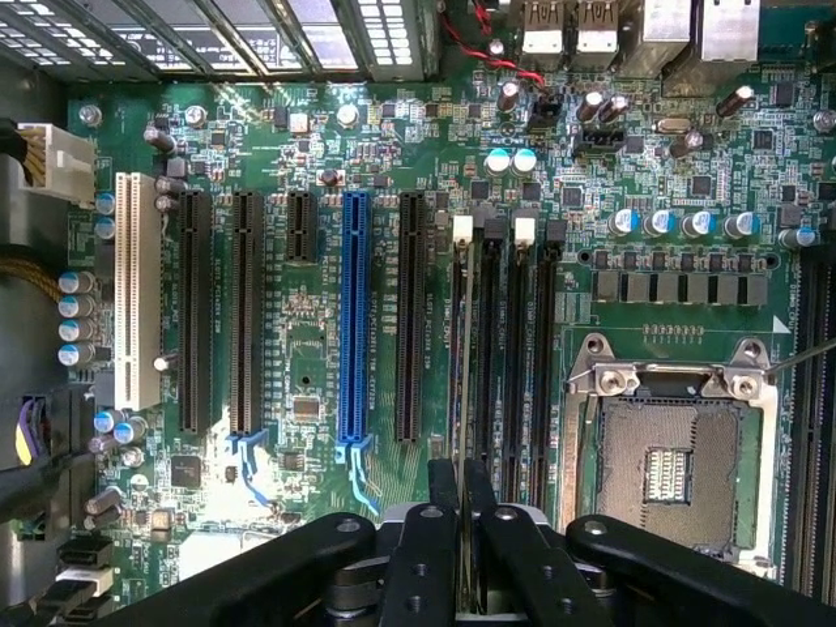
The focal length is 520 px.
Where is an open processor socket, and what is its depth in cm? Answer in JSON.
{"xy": [669, 464], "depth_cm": 18.7}
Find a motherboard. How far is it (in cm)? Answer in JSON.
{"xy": [327, 327], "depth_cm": 19.5}
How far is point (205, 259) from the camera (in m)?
0.192
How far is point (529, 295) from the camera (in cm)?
18.7
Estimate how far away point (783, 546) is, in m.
0.186
